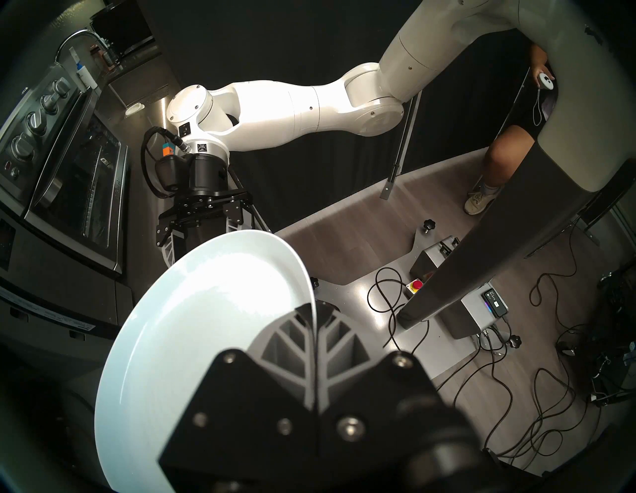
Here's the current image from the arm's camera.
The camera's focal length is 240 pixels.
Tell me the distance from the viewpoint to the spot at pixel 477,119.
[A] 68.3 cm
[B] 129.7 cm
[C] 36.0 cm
B
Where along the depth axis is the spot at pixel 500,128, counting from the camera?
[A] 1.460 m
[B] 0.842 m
A
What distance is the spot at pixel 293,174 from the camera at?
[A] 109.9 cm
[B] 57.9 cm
A
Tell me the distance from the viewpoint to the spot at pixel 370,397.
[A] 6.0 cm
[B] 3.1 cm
A
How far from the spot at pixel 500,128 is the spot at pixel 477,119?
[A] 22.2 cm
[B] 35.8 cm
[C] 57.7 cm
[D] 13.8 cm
B
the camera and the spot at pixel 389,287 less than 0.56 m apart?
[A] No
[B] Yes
A
